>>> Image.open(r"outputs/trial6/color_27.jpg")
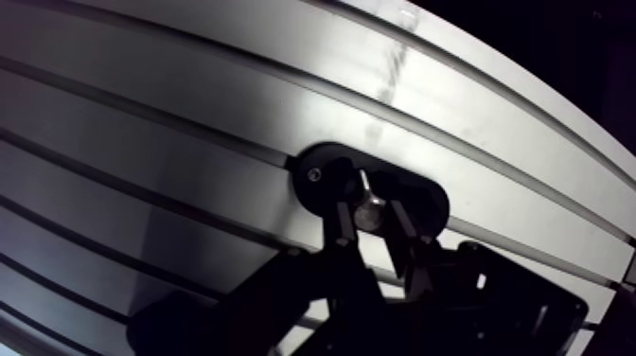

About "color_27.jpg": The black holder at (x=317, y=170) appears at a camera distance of 0.212 m.
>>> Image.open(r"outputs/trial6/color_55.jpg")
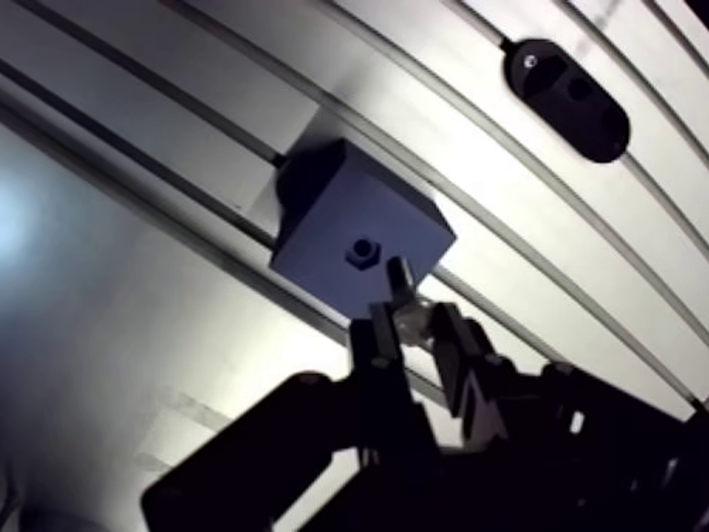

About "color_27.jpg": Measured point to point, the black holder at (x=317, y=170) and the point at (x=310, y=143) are 0.018 m apart.
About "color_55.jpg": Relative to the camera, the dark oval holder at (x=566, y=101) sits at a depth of 0.301 m.
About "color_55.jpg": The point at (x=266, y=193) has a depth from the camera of 0.350 m.
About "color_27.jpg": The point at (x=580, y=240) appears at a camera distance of 0.249 m.
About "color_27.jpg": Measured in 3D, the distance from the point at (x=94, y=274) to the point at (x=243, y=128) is 0.150 m.
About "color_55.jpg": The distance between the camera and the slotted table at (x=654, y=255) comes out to 0.376 m.
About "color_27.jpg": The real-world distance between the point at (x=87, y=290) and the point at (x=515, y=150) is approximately 0.326 m.
